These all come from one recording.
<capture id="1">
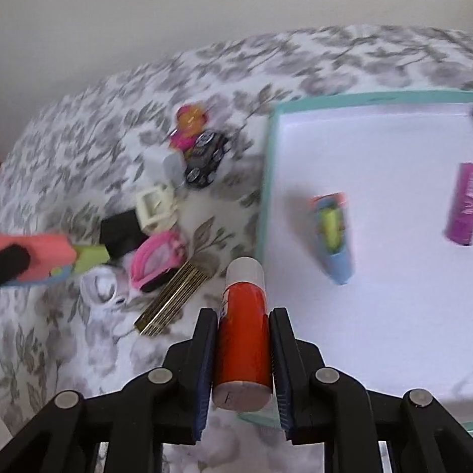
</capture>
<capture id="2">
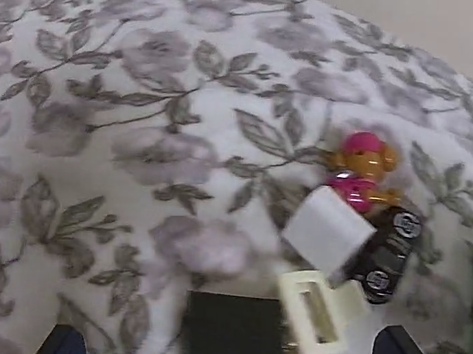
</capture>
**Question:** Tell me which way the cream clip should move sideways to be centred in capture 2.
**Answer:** left

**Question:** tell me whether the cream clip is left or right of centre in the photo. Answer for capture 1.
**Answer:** left

